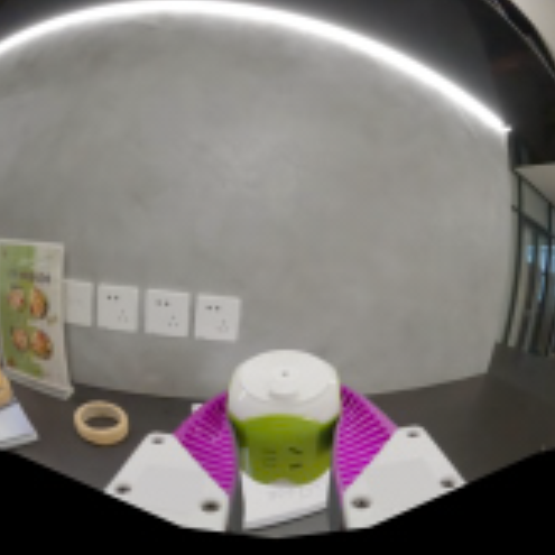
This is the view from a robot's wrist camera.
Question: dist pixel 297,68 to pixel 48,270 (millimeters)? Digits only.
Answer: 685

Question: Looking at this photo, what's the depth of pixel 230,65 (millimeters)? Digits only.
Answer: 521

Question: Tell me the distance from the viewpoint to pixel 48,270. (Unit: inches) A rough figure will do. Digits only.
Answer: 17

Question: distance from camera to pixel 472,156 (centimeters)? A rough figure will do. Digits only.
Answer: 72

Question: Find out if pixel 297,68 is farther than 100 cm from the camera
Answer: no

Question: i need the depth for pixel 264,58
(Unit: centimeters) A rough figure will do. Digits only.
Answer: 54

